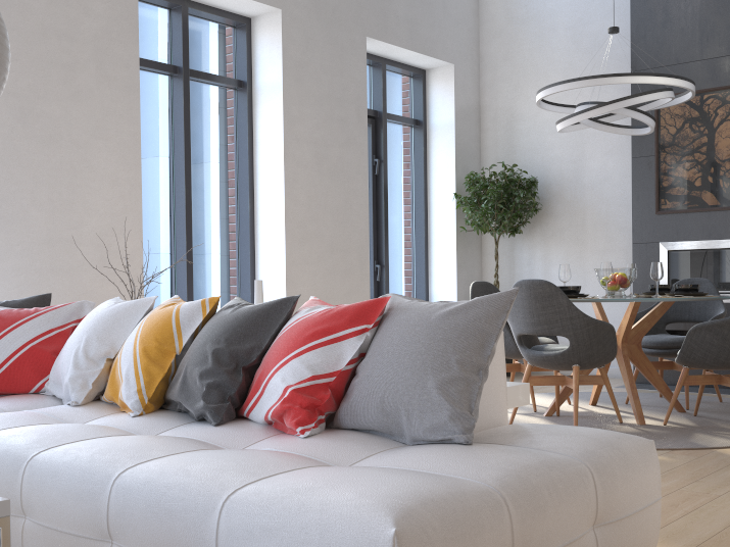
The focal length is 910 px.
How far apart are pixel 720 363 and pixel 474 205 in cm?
361

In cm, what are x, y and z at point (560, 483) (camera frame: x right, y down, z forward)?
(47, 51, 216)

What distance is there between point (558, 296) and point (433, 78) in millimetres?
4377

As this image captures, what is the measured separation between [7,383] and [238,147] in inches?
152

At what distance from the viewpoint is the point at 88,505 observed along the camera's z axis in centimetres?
230

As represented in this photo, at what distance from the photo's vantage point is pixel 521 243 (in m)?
8.81

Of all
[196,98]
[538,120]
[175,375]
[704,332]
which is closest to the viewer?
[175,375]

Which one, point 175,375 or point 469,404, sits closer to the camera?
point 469,404

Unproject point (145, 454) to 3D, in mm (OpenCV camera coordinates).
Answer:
(-581, 480, 2405)

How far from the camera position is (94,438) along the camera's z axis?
269 centimetres

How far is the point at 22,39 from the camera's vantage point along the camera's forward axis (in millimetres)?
5444

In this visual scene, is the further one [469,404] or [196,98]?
[196,98]

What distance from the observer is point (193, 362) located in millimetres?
3017

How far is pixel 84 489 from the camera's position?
91.5 inches

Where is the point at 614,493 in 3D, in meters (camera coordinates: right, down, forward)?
(0.66, 0.58, 2.34)

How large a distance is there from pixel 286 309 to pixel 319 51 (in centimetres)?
477

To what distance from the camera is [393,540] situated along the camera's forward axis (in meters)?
1.68

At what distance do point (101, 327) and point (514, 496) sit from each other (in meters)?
2.01

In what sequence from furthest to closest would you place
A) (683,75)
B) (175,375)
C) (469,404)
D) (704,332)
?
(683,75) → (704,332) → (175,375) → (469,404)

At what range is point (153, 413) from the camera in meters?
3.09

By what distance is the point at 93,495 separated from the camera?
2296 mm

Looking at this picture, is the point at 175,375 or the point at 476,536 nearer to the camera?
the point at 476,536

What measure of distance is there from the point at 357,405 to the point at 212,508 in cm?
69
